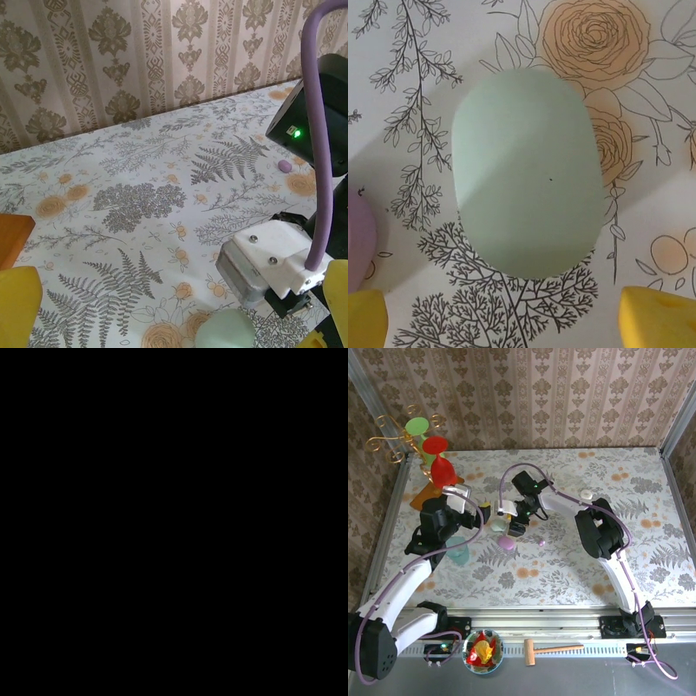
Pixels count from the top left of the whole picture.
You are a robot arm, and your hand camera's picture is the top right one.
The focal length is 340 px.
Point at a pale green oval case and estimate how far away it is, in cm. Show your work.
Position in the image: (526, 172)
Endpoints: (509, 70), (544, 277)
Apparent span = sqrt((544 - 509)^2 + (277 - 70)^2) = 210 px
Physical span ≈ 5.8 cm
Distance from the camera = focal length * physical span / apparent span = 340 * 5.8 / 210 = 9.4 cm
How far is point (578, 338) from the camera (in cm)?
10.8
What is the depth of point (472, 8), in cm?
13.0
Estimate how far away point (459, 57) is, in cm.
12.7
